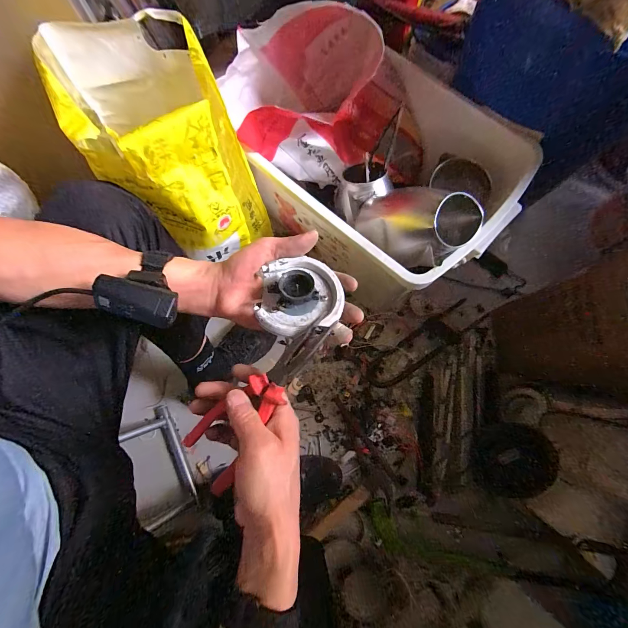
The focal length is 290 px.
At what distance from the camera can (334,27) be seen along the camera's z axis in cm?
48.5

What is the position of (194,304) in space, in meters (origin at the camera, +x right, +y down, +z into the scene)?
(-0.130, -0.010, 0.318)

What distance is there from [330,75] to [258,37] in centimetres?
18.3

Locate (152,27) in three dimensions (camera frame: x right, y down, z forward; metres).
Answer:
(-0.240, -0.427, 0.443)

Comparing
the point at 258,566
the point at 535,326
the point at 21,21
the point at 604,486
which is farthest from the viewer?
the point at 535,326

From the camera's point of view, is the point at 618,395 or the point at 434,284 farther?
the point at 434,284

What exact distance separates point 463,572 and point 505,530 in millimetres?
117

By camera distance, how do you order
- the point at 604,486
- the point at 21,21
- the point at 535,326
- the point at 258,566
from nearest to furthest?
1. the point at 258,566
2. the point at 21,21
3. the point at 604,486
4. the point at 535,326

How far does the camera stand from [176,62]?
415 millimetres

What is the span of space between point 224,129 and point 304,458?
635 mm

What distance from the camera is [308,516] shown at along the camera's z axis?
588 mm

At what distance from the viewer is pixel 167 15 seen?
373 millimetres

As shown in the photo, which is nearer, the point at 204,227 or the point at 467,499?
the point at 204,227

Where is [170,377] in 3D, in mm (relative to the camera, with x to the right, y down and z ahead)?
(-365, 163, 738)

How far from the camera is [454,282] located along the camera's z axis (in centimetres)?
80.6

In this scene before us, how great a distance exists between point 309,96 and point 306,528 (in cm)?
88.0

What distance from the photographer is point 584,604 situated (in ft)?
1.564

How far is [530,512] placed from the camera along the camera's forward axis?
56.7 centimetres

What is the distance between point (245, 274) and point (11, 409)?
0.999 feet

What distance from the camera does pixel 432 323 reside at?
75.6 centimetres

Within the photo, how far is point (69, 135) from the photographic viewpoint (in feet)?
1.126

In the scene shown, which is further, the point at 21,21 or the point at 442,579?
the point at 442,579

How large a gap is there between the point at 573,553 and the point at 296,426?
0.637 meters
